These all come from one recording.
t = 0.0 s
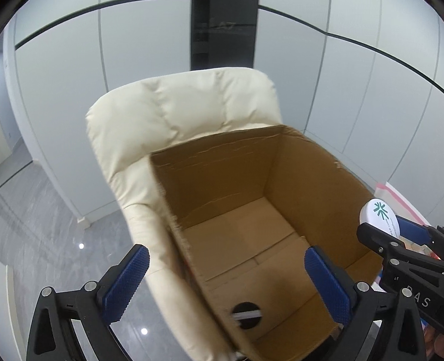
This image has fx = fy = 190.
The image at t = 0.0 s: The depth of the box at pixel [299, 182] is 0.367 m.
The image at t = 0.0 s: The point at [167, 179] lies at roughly 0.297 m from the camera.
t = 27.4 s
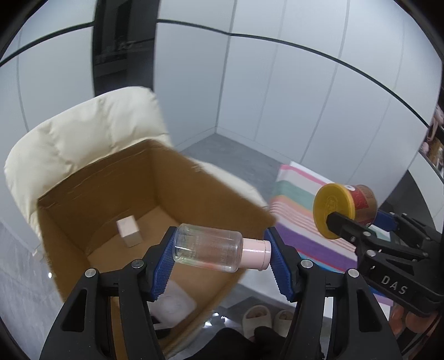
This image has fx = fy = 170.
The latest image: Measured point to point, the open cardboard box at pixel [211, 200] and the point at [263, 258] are 0.208 m apart.
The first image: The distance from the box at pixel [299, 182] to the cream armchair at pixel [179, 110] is 0.316 m.
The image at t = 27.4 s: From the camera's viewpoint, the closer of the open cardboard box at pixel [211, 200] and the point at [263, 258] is the point at [263, 258].
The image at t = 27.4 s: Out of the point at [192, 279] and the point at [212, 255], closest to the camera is the point at [212, 255].
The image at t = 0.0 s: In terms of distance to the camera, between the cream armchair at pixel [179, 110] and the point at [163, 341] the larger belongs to the point at [163, 341].
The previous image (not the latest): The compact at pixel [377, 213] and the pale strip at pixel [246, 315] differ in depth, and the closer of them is the compact.
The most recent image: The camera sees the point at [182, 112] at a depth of 1.171 m.
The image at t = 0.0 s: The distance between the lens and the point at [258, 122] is 0.497 m.
